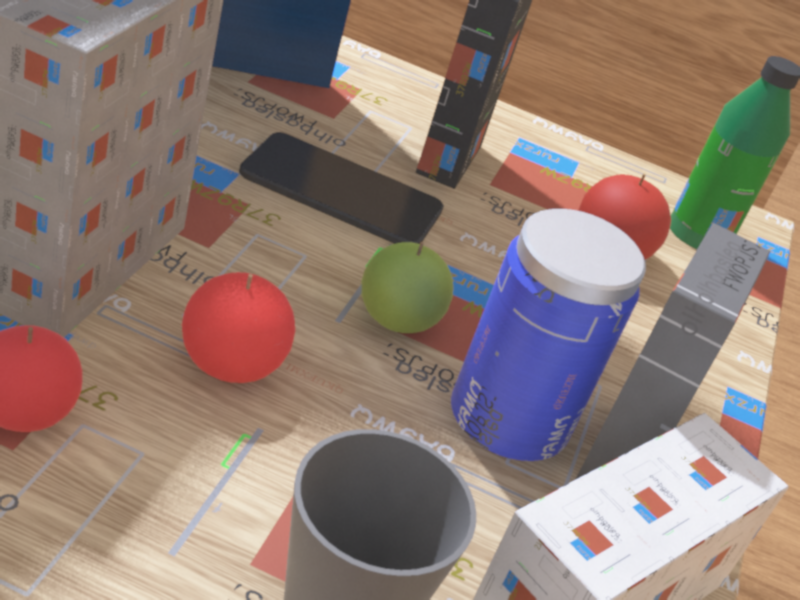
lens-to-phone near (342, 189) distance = 930 mm
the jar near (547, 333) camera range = 682 mm
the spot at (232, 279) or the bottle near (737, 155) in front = the spot at (232, 279)
